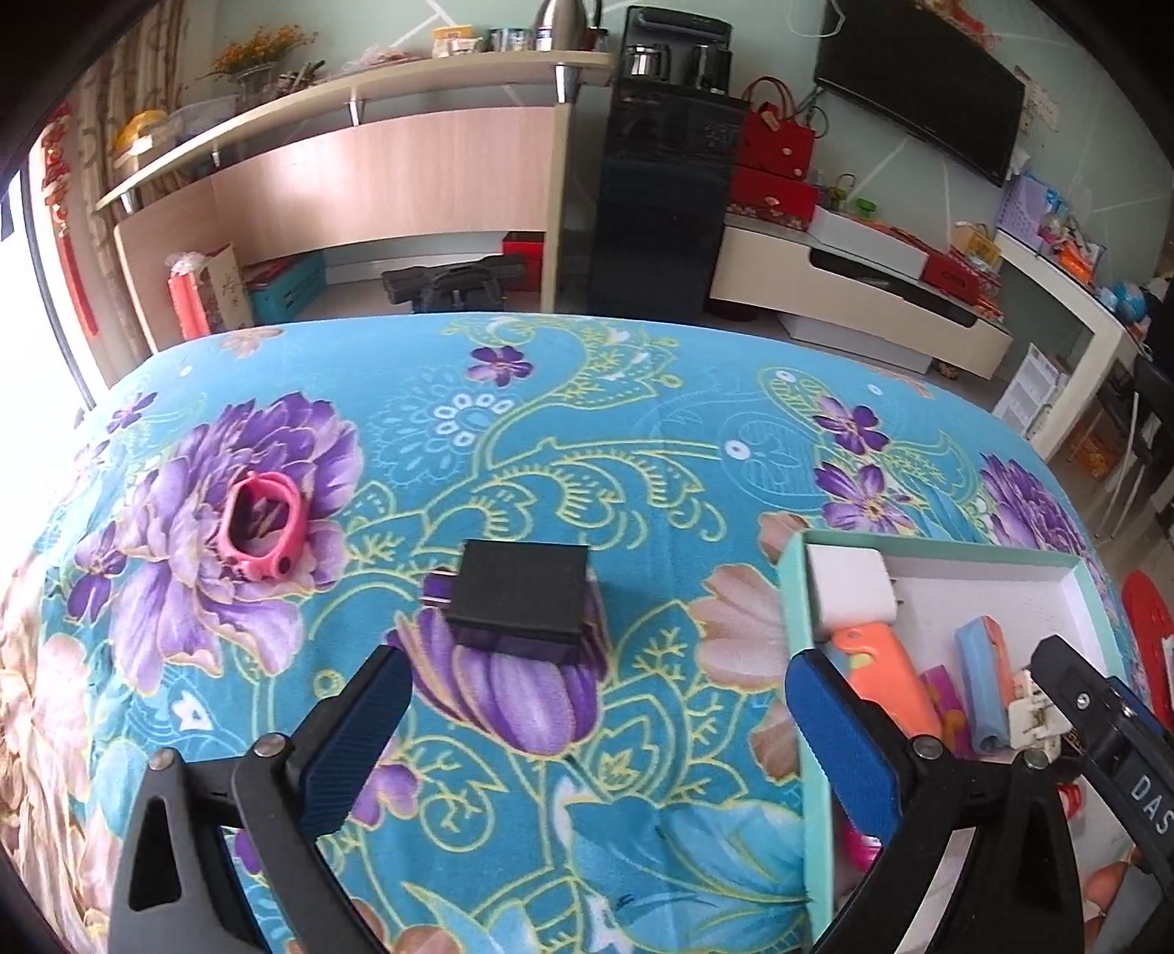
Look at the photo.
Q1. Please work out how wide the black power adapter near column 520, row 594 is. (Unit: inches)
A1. Around 1.7 in across.

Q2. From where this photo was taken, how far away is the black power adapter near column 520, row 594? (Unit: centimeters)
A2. About 15.9 cm.

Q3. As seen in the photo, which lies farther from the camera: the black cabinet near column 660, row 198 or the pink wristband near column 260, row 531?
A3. The black cabinet is farther.

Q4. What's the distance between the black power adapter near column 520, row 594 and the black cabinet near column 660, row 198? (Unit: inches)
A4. My estimate is 43.7 in.

